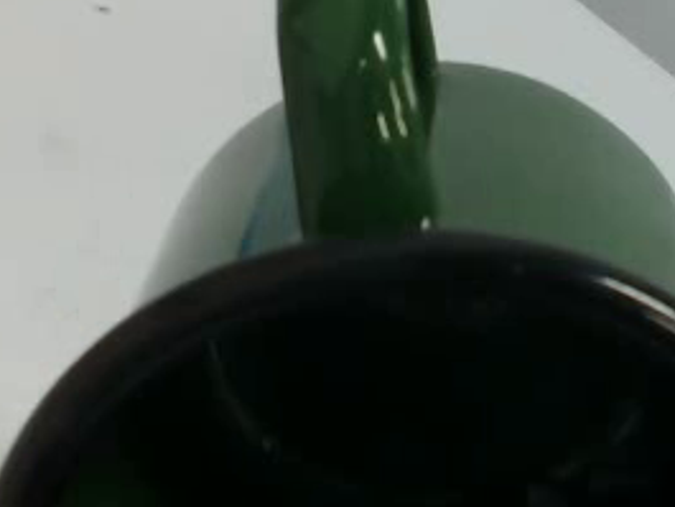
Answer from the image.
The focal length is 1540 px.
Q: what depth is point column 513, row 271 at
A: 13 cm.
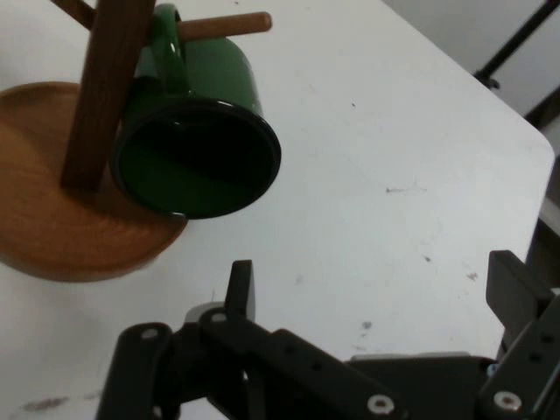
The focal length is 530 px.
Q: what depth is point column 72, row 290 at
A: 32 cm.
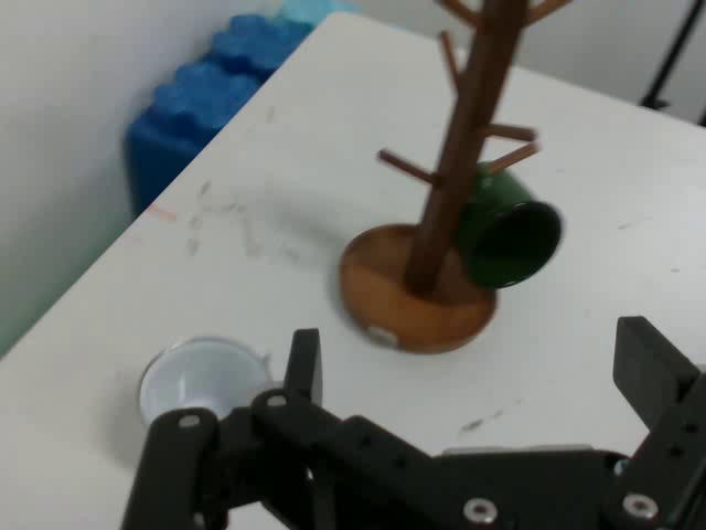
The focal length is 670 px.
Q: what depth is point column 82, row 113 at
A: 75 cm.
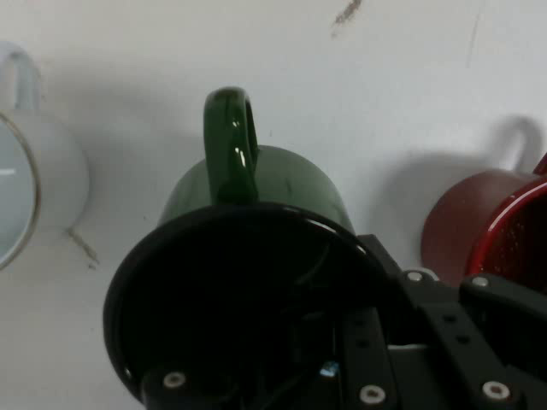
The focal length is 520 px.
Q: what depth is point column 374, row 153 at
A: 31 cm.
